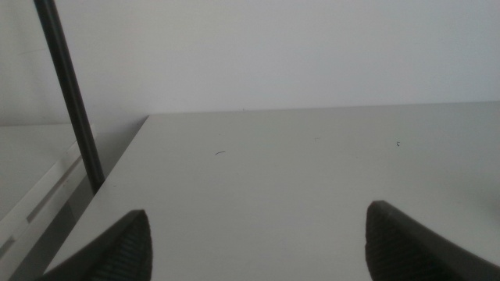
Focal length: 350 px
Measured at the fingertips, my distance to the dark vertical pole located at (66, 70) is 35.7 centimetres.
